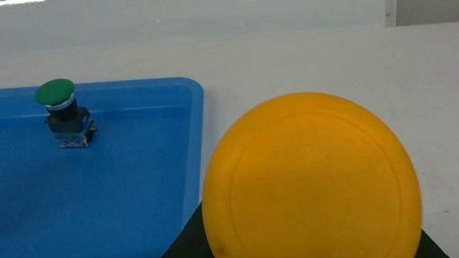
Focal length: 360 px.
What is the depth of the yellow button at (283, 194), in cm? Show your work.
True span ≈ 4.0 cm
Opposite edges: (203, 194), (420, 194)
Apparent span = 420 − 203 = 217 px
Distance from the camera = focal length × true span ÷ apparent span = 360 × 4.0 ÷ 217 = 6.6 cm
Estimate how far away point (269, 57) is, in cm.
54.9
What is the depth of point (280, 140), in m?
0.066
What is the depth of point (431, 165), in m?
0.391
